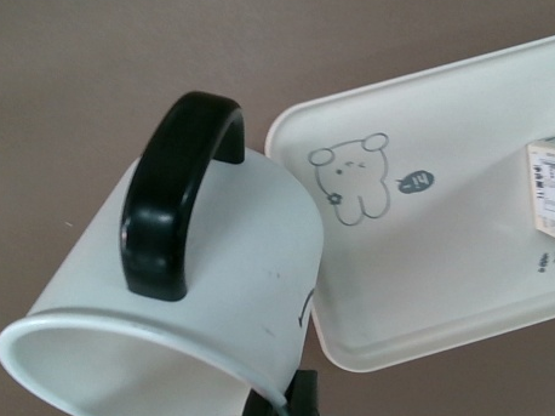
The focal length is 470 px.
Measured point to point, pixel (270, 143) and the tray near (470, 289) are 19.9cm apart.
Measured point to point, pixel (195, 22) and pixel (358, 103) are 12.4cm apart.
Measured point to point, pixel (408, 352) and pixel (80, 198) are 28.1cm apart.
Measured point to point, pixel (154, 216) and pixel (493, 233) are 31.8cm apart.
